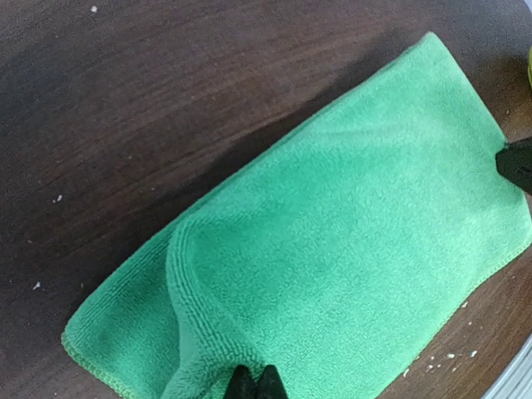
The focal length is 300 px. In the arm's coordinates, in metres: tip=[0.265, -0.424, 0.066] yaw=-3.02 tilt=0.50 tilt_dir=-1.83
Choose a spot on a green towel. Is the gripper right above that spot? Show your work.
Green towel: pixel (326, 262)
Spot straight below the gripper: (233, 328)
Offset right in the image ~ 0.042 m
Offset up in the image ~ 0.036 m
Image right, in the arm's axes = (cos(yaw), sin(yaw)) = (cos(-3.02), sin(-3.02)) = (-0.993, -0.121)
Image up, in the arm's axes = (-sin(yaw), cos(yaw)) = (0.121, -0.993)
Move = offset right * image right + offset up * image up = 0.042 * (-0.993, -0.121) + 0.036 * (0.121, -0.993) = (-0.037, -0.041) m
New position = tip + move = (0.265, -0.424) + (-0.037, -0.041) = (0.228, -0.465) m
Distance to move = sqrt((-0.037)**2 + (-0.041)**2) = 0.055 m
Lined up (within 0.02 m)? 0.055 >= 0.02, so no
